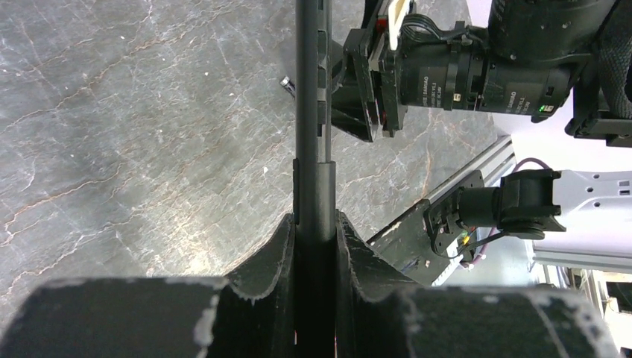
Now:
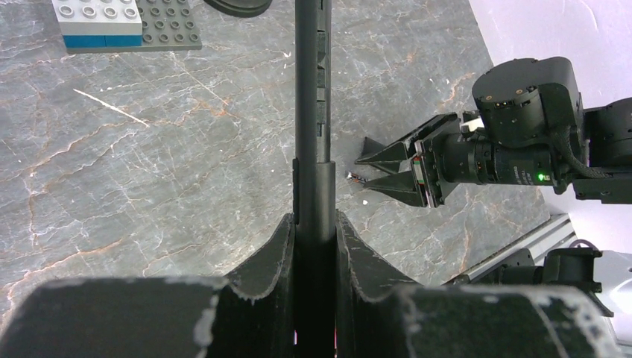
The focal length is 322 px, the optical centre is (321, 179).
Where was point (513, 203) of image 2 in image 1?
[469, 124]
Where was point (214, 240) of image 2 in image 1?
[126, 173]
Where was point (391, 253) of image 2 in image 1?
[356, 180]
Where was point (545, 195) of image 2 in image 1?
[496, 117]
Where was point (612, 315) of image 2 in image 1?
[565, 230]
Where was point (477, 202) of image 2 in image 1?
[438, 122]
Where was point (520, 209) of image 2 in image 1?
[474, 130]
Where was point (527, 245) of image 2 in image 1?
[478, 167]
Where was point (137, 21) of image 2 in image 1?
out of view
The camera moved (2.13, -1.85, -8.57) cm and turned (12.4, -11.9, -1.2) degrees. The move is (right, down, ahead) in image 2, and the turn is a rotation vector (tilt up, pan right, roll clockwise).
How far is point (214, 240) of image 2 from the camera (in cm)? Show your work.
In image 1: (126, 173)
Lens distortion: small
With the camera's turn undone = (126, 173) rotated by (-12.4, 11.9, 1.2) degrees = (205, 238)
Shift in x = 205 - 214 = -9 px, too small to triangulate
Estimated depth: about 33.1 cm
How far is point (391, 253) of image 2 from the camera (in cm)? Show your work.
In image 1: (356, 180)
Lens distortion: small
With the camera's turn undone = (356, 180) rotated by (-12.4, 11.9, 1.2) degrees = (428, 254)
Shift in x = 428 - 391 = 37 px
Pixels from centre = 428 - 321 = 107 px
Depth = (focal length * move right - pixels from centre * move ahead) / shift = (322 * 2.13 - 107 * (-8.57)) / 37 = (685.86 - (-916.99)) / 37 = 1602.85 / 37 = 43.3 cm
